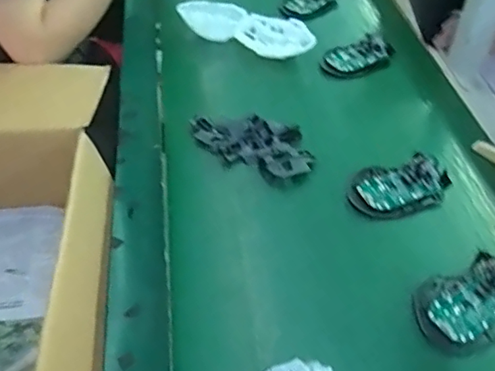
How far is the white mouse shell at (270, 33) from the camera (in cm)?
77.4
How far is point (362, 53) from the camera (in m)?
0.757
